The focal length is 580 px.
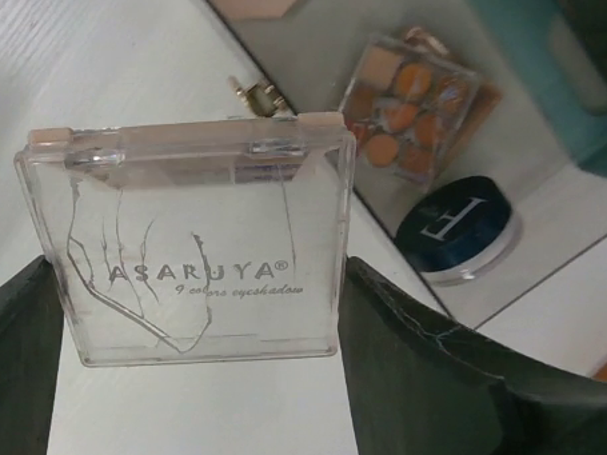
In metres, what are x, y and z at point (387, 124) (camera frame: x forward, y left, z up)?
(0.331, -0.045, 0.058)

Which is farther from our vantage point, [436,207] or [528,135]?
[528,135]

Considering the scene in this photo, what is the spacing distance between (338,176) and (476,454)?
68 mm

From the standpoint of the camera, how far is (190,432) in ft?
1.270

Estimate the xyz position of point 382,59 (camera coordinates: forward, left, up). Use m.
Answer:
(0.322, -0.042, 0.092)

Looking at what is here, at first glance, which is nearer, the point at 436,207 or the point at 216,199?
the point at 216,199

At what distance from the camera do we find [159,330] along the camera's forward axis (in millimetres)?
145

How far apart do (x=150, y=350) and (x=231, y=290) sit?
30 mm

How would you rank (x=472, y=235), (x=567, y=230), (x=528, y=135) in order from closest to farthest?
(x=472, y=235), (x=528, y=135), (x=567, y=230)

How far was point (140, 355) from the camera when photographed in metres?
0.151

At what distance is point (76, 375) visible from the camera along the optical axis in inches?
14.11

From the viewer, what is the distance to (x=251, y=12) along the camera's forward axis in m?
0.284

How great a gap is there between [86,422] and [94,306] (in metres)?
0.273

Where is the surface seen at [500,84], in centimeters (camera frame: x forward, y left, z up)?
(35.9, -11.4, 8.5)

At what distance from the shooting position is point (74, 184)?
0.388 feet

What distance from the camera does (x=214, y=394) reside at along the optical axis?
382mm

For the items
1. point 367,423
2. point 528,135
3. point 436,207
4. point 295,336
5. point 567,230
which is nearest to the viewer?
point 367,423

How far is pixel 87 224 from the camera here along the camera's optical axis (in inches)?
4.90

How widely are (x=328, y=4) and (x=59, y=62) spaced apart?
15.4cm

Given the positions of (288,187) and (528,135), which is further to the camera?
(528,135)

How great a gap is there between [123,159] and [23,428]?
0.181 feet

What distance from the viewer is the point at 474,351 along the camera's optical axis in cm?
9.1

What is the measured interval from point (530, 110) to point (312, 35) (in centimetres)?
14.1
